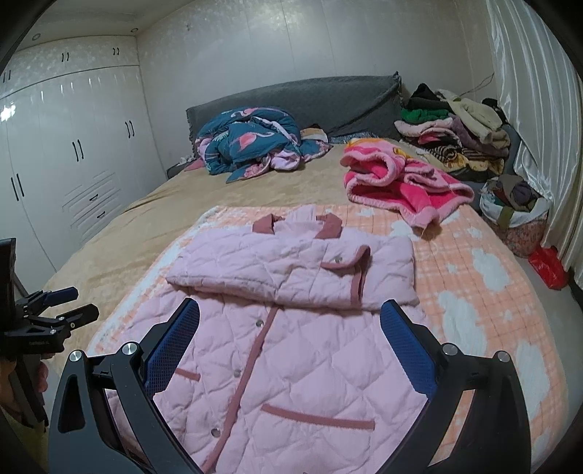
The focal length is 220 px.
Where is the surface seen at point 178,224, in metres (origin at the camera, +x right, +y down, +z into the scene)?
(-0.461, -0.059, 0.836)

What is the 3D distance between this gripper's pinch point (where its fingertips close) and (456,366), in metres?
0.096

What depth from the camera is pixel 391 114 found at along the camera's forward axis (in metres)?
1.599

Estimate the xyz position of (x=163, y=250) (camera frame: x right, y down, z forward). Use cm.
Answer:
(-43.8, 3.9, 67.6)

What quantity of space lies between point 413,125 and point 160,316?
1839 millimetres

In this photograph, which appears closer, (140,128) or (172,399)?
(172,399)

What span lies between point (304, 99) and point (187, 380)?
209.7 centimetres

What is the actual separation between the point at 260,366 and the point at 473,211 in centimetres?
77.1

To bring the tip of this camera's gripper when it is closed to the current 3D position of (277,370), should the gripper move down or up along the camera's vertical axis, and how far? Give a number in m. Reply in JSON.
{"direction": "down", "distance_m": 0.144}

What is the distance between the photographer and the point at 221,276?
38.8 centimetres

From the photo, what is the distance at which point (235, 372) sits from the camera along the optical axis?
271 mm

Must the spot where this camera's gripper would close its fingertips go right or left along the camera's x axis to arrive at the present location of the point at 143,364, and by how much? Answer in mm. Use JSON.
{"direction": "left", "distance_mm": 55}

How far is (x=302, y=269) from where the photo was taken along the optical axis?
0.402m

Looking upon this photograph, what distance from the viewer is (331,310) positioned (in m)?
0.352

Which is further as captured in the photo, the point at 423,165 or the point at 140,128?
the point at 140,128

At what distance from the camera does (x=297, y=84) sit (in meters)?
1.731

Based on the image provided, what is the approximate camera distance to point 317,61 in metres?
1.631

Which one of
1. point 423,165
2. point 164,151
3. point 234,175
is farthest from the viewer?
point 164,151

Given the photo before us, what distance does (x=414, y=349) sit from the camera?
0.072 m

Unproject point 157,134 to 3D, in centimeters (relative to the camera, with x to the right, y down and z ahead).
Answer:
(-174.2, -136.6, 231.7)

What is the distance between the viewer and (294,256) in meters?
0.422

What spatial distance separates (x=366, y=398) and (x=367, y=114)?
201.8 centimetres

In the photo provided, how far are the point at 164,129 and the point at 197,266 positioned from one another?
107.44 inches

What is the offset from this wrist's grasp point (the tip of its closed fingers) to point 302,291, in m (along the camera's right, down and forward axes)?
(0.018, 0.049, 0.230)

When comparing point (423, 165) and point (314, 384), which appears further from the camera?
point (423, 165)

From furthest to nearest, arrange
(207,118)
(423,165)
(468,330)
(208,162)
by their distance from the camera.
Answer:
(207,118), (208,162), (423,165), (468,330)

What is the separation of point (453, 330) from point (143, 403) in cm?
41.1
